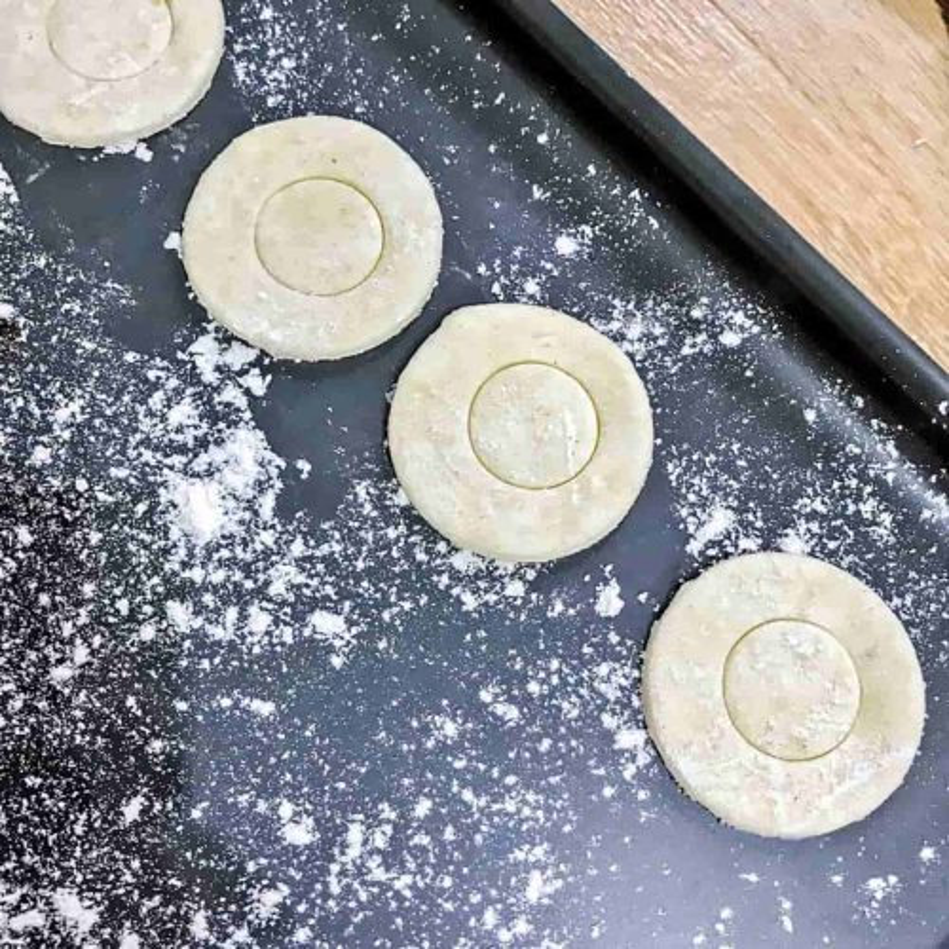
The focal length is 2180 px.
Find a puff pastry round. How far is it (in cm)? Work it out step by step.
Location: (784, 695)
Edges: (689, 585), (875, 805)
Span in pixels = √((875 − 689)² + (805 − 585)²) = 288 px
True span ≈ 7.4 cm
Distance = focal length × true span ÷ span in pixels = 2180 × 7.4 ÷ 288 = 56.0 cm
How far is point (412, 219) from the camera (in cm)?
57.5
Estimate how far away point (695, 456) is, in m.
0.582
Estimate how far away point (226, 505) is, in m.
0.568
